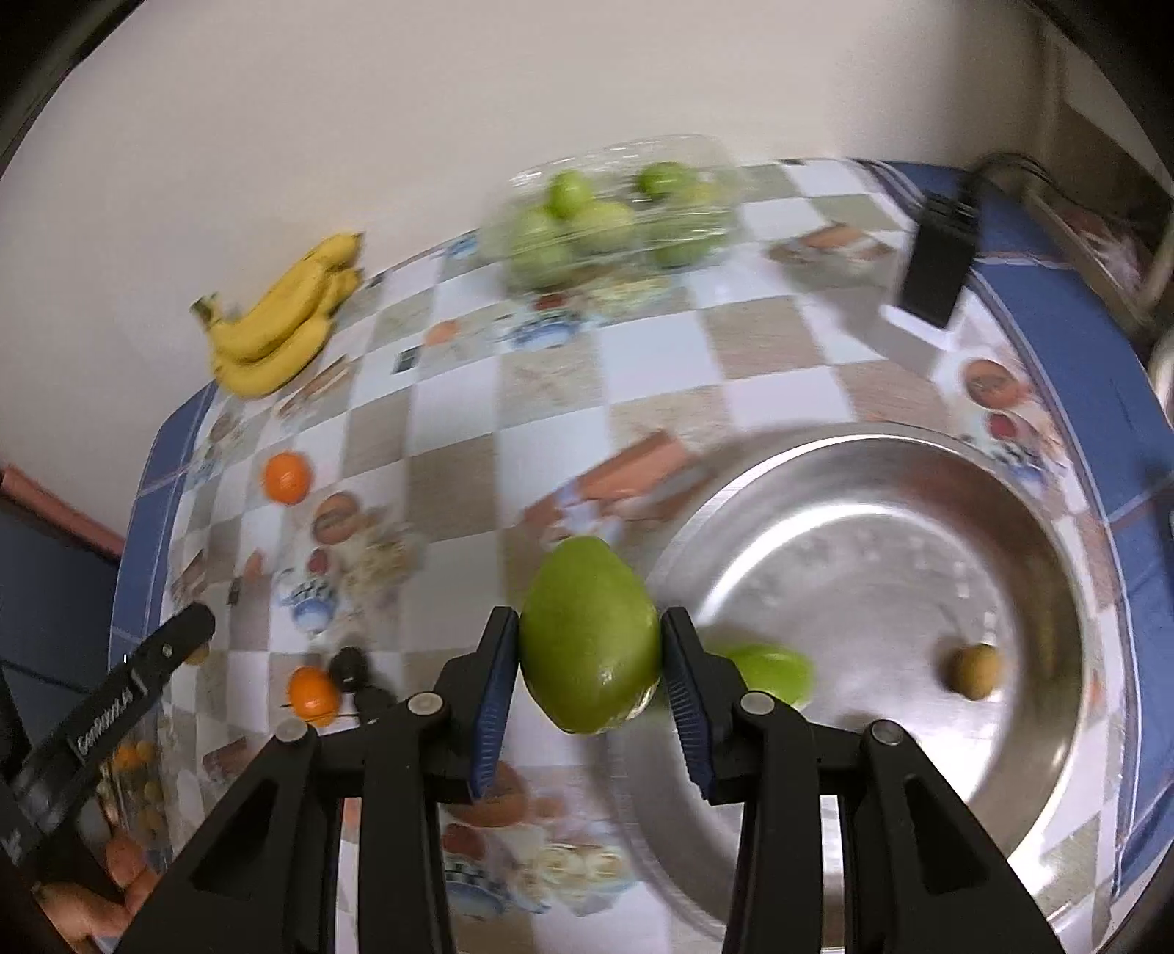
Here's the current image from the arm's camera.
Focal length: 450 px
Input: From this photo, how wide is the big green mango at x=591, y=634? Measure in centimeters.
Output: 3.4 centimeters.
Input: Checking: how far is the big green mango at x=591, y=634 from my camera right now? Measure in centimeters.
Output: 10.1 centimeters.
